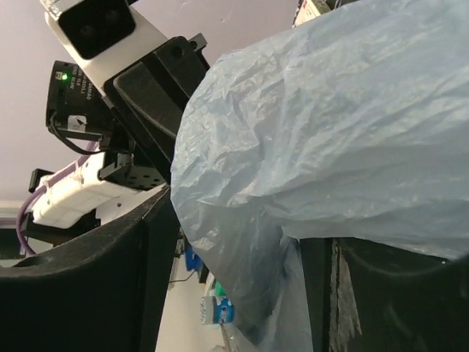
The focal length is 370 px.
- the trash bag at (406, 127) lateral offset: 0.037 metres right
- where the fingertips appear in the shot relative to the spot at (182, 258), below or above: above
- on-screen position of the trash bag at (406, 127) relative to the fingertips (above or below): above
